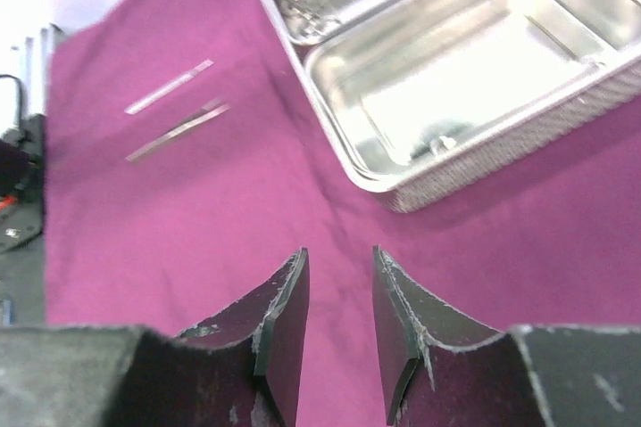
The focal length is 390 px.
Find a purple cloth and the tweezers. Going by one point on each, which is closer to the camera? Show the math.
Purple cloth: pixel (580, 239), depth ≈ 26.7 cm
Tweezers: pixel (215, 108), depth ≈ 42.8 cm
Comparison: 26.7 < 42.8
Closer: purple cloth
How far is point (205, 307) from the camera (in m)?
0.333
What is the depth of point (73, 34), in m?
0.637
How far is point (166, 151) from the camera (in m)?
0.424
